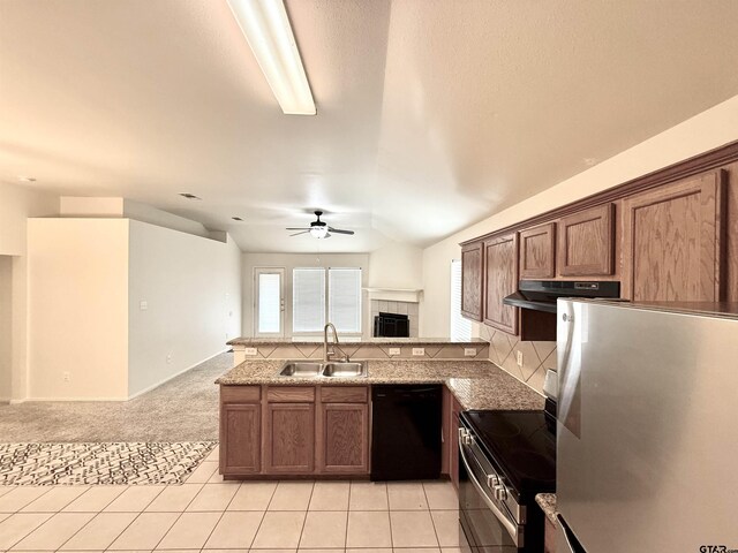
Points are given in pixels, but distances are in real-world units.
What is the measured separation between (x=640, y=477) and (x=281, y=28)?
172 centimetres

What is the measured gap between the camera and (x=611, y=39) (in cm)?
106

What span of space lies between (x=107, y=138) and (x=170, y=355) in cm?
382

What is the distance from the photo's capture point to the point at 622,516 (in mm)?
759

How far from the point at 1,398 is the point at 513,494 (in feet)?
20.2

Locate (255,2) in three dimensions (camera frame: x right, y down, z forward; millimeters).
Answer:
(-381, -919, 1152)

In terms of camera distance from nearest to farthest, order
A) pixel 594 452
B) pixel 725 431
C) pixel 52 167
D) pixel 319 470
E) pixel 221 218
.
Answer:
pixel 725 431 → pixel 594 452 → pixel 319 470 → pixel 52 167 → pixel 221 218

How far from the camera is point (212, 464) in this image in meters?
3.08

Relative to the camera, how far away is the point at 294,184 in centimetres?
378

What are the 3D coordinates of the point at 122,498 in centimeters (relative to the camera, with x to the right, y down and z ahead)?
(-187, 169, 261)

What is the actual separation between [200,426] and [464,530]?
10.1 ft

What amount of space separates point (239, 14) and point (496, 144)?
54.9 inches

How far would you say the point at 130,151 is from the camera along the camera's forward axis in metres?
2.87

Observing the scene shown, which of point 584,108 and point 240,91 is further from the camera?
point 240,91

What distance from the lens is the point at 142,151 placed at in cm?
286

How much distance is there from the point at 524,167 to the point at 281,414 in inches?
98.9

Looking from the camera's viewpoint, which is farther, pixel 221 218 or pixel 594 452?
pixel 221 218

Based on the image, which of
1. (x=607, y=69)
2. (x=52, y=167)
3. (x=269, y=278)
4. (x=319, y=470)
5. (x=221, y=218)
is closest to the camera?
(x=607, y=69)

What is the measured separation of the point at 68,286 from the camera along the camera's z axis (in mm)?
4457

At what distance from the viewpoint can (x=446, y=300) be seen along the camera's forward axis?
5461mm

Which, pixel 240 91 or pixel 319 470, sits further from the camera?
pixel 319 470

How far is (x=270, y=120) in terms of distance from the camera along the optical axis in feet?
7.25

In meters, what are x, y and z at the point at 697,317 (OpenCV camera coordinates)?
(0.56, 0.07, 0.59)
